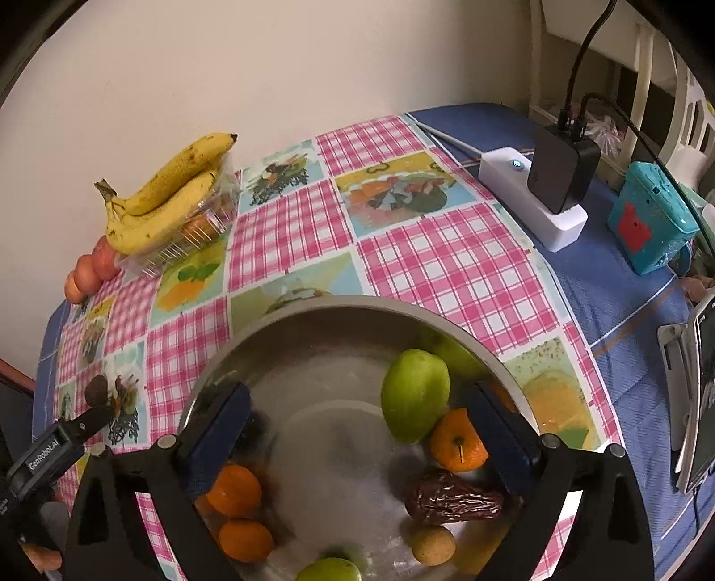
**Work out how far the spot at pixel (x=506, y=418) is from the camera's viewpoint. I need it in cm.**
7.6 cm

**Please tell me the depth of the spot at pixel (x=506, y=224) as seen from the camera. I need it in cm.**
19.6 cm

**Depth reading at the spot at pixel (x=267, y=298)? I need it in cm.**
21.9 cm

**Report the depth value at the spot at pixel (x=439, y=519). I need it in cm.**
10.5 cm

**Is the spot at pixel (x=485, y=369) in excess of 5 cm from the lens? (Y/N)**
Y

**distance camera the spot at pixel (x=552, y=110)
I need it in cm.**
28.0 cm

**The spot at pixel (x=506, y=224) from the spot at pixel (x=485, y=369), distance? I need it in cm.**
13.2 cm

